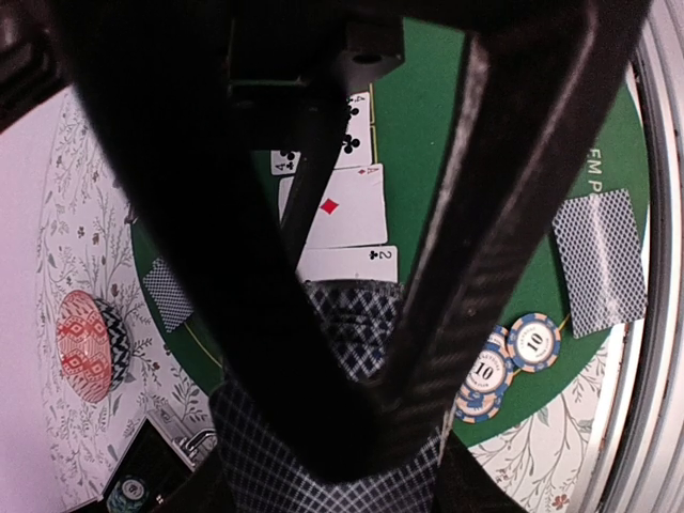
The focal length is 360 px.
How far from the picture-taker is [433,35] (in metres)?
0.255

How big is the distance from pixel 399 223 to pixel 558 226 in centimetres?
11.2

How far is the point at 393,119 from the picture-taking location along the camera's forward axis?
263 mm

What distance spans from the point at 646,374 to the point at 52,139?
30.76 inches

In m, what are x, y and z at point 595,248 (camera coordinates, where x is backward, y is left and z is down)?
(-0.206, -0.174, -0.002)

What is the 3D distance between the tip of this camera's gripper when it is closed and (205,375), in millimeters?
255

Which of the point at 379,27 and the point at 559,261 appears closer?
the point at 379,27

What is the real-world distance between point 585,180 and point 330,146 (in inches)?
7.66

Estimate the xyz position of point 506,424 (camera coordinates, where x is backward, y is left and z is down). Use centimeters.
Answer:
(-22.4, -12.0, 12.5)

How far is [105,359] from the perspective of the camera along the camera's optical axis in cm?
34.3

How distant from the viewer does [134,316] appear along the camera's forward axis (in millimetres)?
344

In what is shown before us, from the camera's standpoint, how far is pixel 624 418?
0.208 meters

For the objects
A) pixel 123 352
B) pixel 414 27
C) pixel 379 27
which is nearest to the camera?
pixel 379 27

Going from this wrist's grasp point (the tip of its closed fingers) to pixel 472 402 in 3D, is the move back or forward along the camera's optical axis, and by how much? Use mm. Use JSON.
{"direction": "forward", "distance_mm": 128}

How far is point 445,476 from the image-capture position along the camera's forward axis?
0.209 feet

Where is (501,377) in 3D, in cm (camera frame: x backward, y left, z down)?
(-21.3, -10.7, 8.3)

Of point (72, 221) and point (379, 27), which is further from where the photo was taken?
point (72, 221)

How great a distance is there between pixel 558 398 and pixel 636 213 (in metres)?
0.145

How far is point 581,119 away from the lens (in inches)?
1.20

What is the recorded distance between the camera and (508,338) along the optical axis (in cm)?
22.1

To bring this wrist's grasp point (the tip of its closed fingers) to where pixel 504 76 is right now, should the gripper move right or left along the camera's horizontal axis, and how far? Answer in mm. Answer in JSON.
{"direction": "right", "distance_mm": 18}

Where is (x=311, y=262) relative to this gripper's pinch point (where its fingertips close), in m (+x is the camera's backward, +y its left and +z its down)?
(-0.181, 0.021, -0.043)

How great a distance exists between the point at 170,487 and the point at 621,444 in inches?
16.92

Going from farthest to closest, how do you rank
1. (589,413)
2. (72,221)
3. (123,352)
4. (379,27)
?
1. (72,221)
2. (123,352)
3. (589,413)
4. (379,27)

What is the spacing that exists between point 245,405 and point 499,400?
219mm

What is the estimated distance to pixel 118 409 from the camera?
35.3cm

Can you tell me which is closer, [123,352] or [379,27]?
[379,27]
